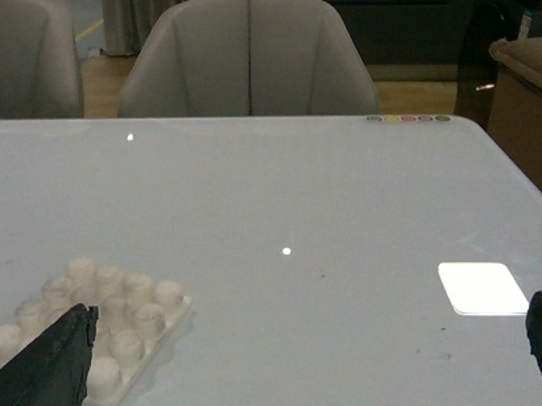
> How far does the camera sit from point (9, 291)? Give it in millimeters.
About 503 millimeters
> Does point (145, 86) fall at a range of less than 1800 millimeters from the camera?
Yes
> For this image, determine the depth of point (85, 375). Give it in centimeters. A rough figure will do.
About 10 centimeters
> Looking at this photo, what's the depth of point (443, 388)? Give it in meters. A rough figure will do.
About 0.42 meters
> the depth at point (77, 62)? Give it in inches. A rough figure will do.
About 39 inches
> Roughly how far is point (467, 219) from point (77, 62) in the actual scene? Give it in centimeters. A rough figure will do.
About 76 centimeters
